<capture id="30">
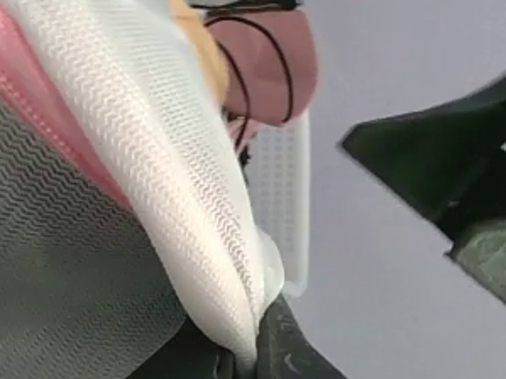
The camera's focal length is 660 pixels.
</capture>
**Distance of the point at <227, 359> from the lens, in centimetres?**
The depth is 10.0cm.

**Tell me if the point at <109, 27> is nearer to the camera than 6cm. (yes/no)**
no

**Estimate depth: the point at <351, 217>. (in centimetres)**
That's 82.1cm.

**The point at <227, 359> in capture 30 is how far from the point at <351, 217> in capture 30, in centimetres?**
Around 73.2cm, point to point.

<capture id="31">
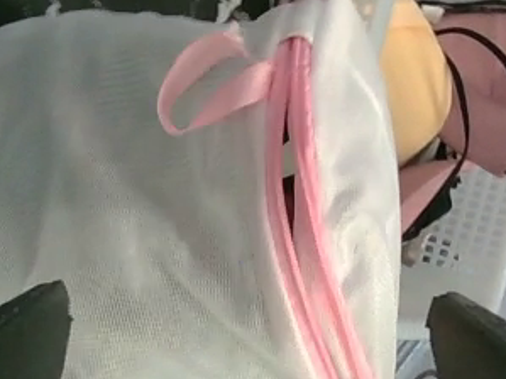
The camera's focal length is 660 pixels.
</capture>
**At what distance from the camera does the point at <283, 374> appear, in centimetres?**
It's about 20.1cm away.

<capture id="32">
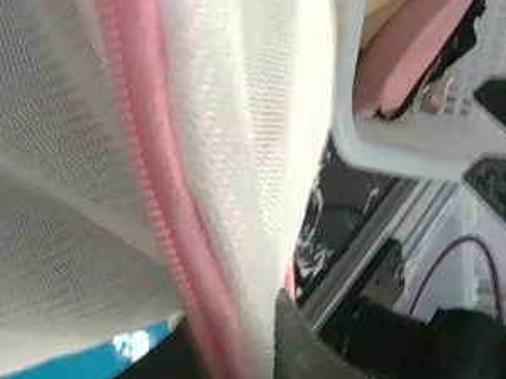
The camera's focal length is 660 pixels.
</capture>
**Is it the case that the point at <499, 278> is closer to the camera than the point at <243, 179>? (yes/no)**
no

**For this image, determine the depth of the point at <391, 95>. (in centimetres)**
I'd say 39.1cm.

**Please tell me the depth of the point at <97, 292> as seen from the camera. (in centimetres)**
It's roughly 14.0cm from the lens.

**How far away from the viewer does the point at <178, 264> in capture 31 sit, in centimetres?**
It's 19.6cm away.

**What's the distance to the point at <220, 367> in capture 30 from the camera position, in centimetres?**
That's 9.5cm.

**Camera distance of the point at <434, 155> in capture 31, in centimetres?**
Looks like 48.7cm.

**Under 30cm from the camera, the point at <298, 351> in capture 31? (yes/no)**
yes

